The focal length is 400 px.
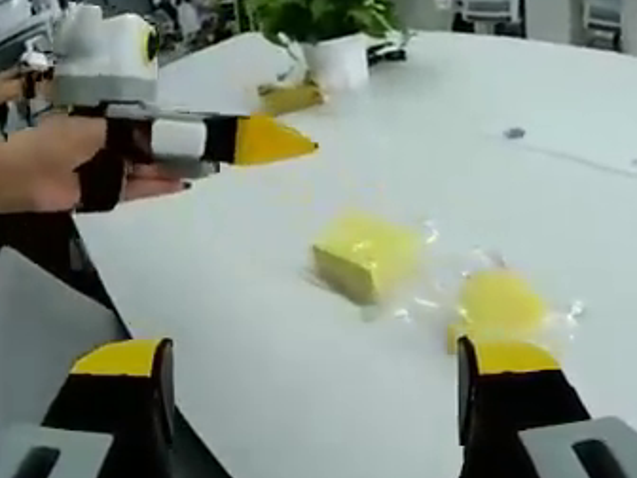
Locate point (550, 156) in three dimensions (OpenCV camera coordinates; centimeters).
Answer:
(34.6, -10.9, 51.4)

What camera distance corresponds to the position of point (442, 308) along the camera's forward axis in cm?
37.5

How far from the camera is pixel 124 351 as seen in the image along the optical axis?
97 mm

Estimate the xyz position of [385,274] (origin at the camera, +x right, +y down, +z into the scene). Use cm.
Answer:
(6.6, 3.6, 39.1)

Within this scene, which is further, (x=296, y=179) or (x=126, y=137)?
(x=296, y=179)

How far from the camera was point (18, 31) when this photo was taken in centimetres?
145.2

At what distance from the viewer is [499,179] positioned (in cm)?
50.5

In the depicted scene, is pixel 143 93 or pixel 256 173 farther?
pixel 256 173

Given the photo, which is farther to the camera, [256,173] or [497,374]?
[256,173]

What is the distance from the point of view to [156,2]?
15.529 feet

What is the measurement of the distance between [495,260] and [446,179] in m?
0.17

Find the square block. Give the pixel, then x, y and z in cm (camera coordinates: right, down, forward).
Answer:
(364, 257), at (4.6, 1.8, 39.7)

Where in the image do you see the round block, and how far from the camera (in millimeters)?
(499,302), 322 millimeters

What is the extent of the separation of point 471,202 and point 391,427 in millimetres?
306

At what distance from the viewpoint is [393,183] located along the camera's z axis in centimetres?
55.4

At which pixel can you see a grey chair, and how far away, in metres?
(18, 353), 0.264 metres

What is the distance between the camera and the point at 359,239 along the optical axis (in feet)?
1.37

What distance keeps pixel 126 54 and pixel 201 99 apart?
0.93 metres

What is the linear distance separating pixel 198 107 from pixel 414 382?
95.1 cm

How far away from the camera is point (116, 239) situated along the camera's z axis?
1.928ft
